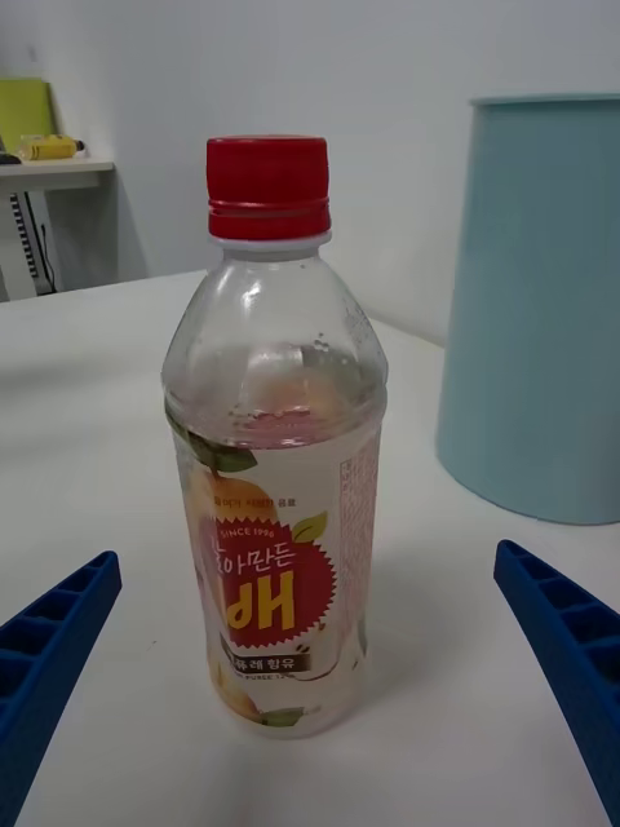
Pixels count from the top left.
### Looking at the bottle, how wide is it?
0.061 m

